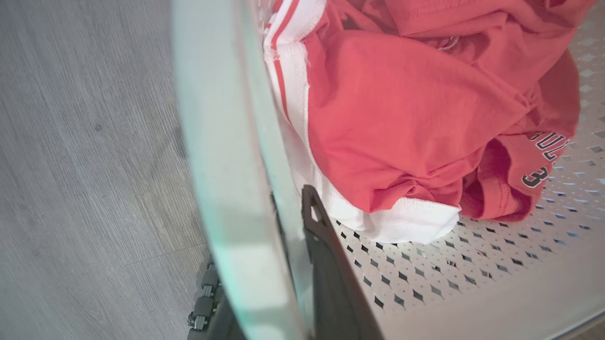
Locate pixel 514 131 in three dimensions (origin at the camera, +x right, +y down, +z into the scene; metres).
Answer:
(0.163, -0.025, 0.170)

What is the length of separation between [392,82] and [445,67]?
31mm

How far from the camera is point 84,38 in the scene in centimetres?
31.8

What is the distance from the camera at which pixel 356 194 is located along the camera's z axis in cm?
14.7

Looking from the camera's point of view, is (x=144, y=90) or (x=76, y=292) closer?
(x=144, y=90)

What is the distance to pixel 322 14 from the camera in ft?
0.395

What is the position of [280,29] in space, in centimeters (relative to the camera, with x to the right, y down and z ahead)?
(-1.0, -6.4, 11.1)

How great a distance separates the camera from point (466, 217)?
7.23 inches

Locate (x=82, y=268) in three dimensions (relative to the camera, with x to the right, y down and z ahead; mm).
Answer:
(-392, 190, 395)

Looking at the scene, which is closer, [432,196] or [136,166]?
[432,196]

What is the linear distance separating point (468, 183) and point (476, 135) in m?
0.060

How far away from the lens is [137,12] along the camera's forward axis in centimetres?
32.3

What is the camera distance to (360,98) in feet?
0.422

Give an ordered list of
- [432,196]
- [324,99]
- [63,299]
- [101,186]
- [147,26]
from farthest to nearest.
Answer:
[63,299]
[101,186]
[147,26]
[432,196]
[324,99]

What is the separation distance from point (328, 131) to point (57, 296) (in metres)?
0.602

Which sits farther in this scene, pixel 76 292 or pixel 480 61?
pixel 76 292

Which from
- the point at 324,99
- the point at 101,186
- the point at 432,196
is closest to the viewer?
the point at 324,99

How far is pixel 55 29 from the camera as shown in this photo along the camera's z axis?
30.9 centimetres

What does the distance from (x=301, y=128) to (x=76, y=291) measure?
0.564 metres

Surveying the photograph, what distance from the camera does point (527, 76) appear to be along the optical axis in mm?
137

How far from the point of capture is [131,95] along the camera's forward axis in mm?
345

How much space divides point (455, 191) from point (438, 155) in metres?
0.046

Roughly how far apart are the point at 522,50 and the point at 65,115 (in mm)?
529
